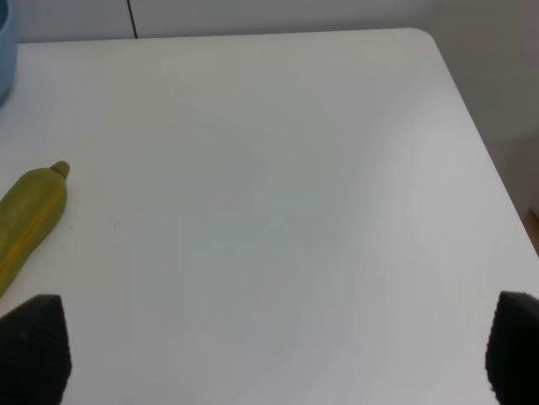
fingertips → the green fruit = 0.401 m.
